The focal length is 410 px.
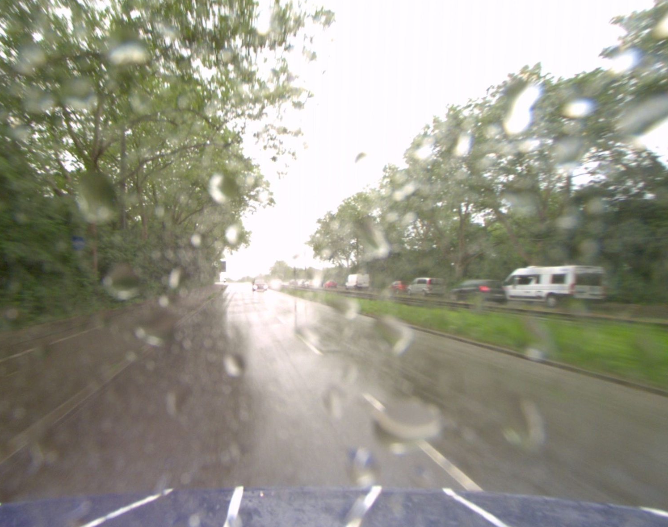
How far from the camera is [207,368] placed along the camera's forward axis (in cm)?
730

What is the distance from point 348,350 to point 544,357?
3.65 meters

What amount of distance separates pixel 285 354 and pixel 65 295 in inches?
360

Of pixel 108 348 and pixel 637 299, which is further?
pixel 637 299

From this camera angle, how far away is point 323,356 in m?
8.78

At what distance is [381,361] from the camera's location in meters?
8.39

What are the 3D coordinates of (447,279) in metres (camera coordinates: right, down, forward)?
(12.70, 2.03, 53.50)

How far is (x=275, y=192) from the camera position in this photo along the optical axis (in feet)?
138

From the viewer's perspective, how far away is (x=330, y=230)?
8194 centimetres

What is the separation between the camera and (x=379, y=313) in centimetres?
1659

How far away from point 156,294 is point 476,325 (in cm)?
2415

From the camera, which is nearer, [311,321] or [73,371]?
[73,371]

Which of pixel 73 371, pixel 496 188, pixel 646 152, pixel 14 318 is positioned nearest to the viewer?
pixel 73 371

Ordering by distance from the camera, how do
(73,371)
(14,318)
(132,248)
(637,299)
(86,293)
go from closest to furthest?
(73,371) → (14,318) → (86,293) → (132,248) → (637,299)

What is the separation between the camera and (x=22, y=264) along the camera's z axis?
33.0 ft

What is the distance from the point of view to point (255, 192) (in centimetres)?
3853

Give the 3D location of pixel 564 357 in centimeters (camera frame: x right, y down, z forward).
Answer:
(372, 162, 793)

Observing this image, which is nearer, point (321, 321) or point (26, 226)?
point (26, 226)

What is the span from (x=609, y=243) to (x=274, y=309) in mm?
21988

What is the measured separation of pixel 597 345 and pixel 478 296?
2114 cm

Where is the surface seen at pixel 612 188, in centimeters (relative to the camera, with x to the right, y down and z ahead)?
(1731, -478, 3182)

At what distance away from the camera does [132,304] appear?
20.8 meters

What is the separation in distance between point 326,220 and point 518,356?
72198mm
